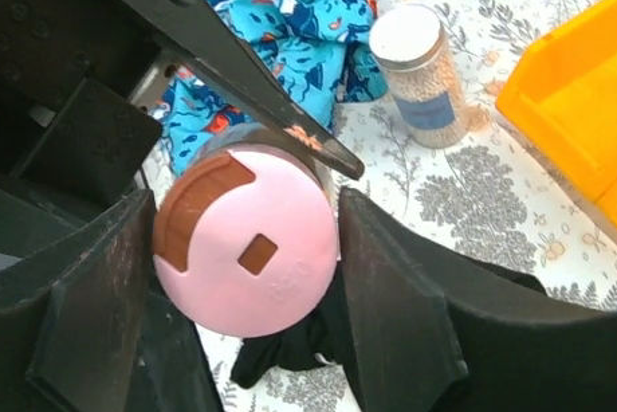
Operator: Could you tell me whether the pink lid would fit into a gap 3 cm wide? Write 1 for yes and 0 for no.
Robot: 0
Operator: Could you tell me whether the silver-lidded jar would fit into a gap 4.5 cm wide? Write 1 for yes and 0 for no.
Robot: 0
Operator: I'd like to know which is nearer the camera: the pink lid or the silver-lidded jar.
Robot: the pink lid
